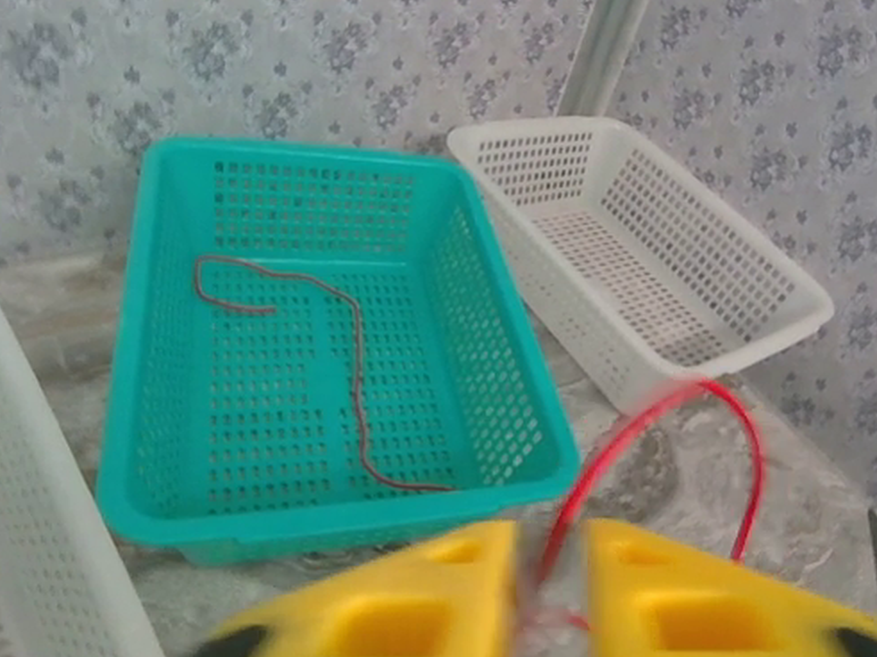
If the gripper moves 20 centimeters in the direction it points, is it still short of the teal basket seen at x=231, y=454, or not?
yes
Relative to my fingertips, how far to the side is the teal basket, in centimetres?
21.7 centimeters left
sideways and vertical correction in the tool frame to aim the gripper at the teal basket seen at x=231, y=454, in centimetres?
21.7 centimeters left / 23.4 centimeters down
